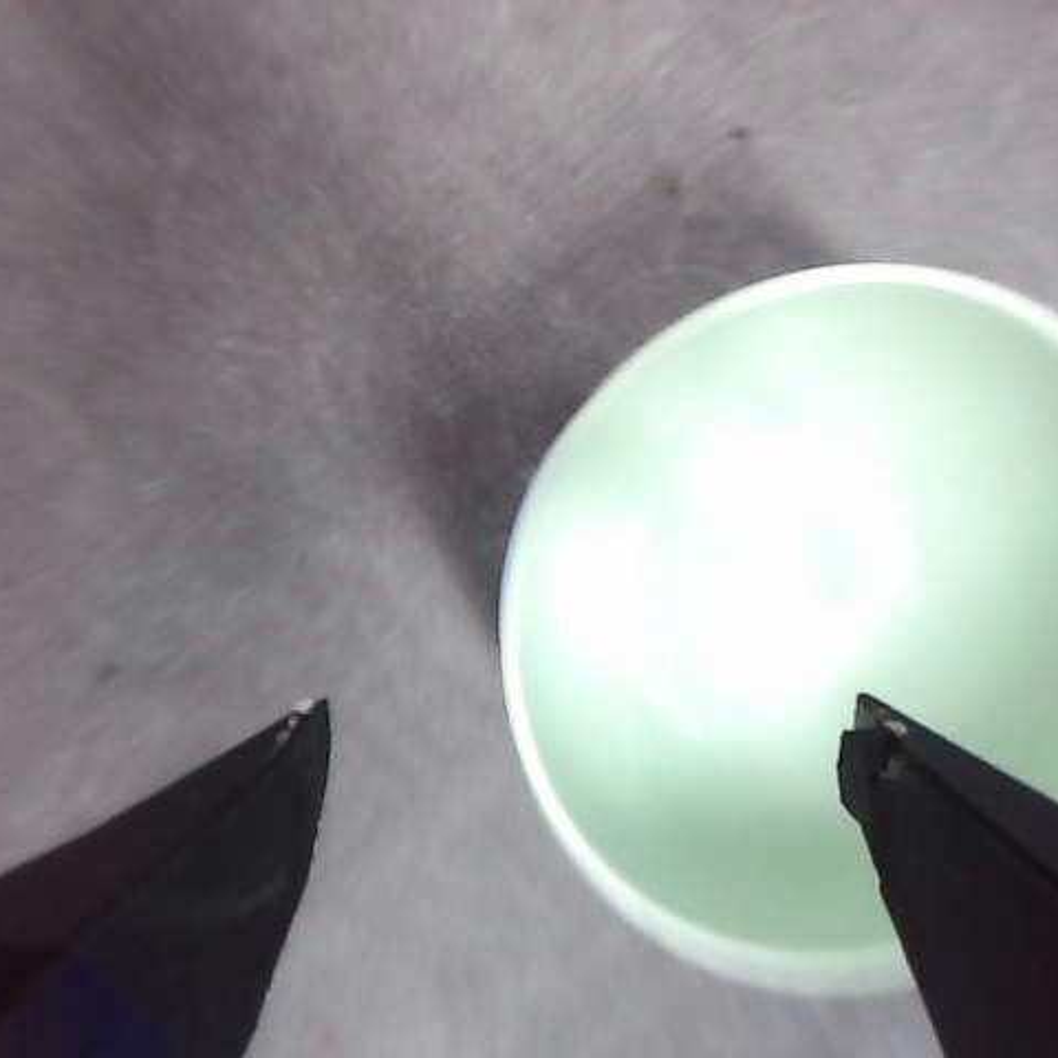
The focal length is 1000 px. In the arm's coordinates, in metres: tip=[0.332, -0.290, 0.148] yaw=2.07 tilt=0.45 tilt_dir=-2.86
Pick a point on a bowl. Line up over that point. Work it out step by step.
Bowl: pixel (878, 479)
Where the gripper would land: (539, 671)
Error right in the picture ≈ 0.088 m
Error up in the picture ≈ 0.051 m
Picture right, in the arm's axes = (cos(yaw), sin(yaw)) = (cos(2.07), sin(2.07)) = (-0.479, 0.878)
Picture up, in the arm's axes = (-sin(yaw), cos(yaw)) = (-0.878, -0.479)
Move = error right × picture right + error up × picture up = 0.088 × (-0.479, 0.878) + 0.051 × (-0.878, -0.479) = (-0.087, 0.053) m
Goal = tip + move = (0.332, -0.290) + (-0.087, 0.053) = (0.245, -0.237) m
Distance to move = √((-0.087)² + 0.053²) = 0.102 m
Already lined up (within 0.02 m)? 0.102 ≥ 0.02, so no
